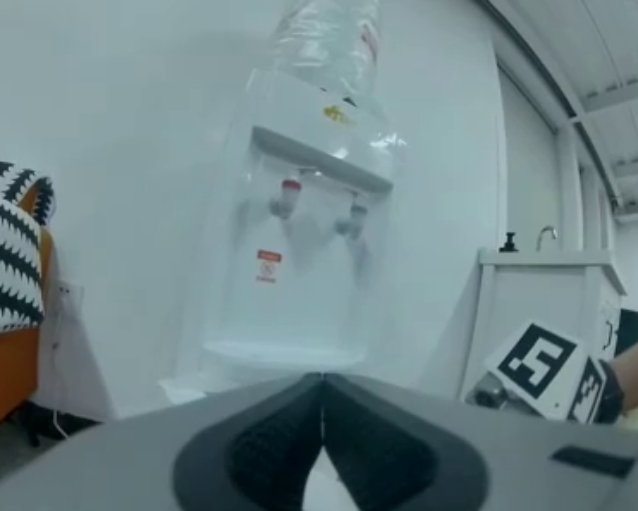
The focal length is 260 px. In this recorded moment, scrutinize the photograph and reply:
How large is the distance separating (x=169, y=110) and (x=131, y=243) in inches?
13.37

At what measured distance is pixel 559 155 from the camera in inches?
80.71

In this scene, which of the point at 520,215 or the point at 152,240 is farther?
the point at 520,215

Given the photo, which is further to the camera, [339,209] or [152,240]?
[152,240]

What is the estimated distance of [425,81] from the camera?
2.971 ft

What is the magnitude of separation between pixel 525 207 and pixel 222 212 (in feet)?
6.488

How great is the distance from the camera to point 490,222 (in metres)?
1.047

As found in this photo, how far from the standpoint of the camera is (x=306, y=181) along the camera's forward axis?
15.03 inches

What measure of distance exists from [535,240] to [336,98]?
1.976 metres

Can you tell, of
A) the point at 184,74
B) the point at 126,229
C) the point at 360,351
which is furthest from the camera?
the point at 184,74

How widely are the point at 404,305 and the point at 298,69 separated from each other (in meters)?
0.713

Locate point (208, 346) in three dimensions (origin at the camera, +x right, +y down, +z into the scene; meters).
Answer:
(-0.132, 0.110, 0.289)

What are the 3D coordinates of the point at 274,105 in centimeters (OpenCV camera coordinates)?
(-6.3, -20.7, 32.5)

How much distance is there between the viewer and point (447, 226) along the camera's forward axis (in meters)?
0.908

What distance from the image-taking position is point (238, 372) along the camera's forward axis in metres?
0.296

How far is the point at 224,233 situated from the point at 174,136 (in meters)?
0.426

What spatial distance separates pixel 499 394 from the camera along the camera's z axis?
0.557 ft

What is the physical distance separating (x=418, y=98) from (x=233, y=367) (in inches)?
42.21

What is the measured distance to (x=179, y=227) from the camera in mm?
560

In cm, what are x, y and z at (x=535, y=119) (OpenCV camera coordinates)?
(200.7, -125.1, 179.8)

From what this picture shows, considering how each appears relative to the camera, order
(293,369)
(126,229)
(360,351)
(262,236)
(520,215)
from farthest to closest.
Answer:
(520,215) → (126,229) → (360,351) → (262,236) → (293,369)

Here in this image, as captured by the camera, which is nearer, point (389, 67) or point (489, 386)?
point (489, 386)

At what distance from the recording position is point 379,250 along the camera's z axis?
0.416 m
